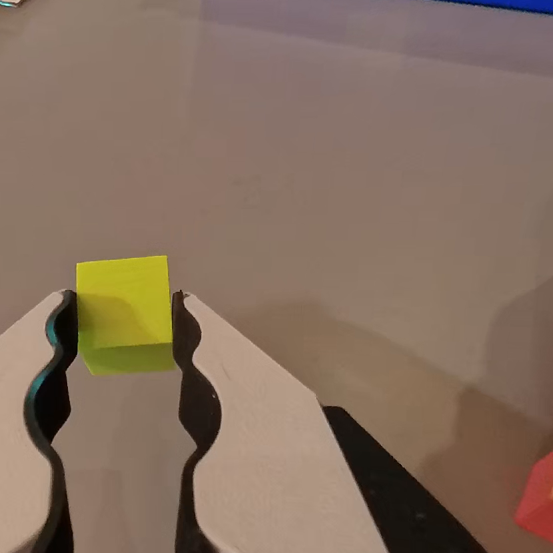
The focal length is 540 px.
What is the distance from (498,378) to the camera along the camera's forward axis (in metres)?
0.24

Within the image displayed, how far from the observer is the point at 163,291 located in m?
0.14

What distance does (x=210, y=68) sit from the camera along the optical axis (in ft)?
1.21

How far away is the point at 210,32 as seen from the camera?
0.39 m

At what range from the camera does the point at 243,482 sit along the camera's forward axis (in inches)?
3.06
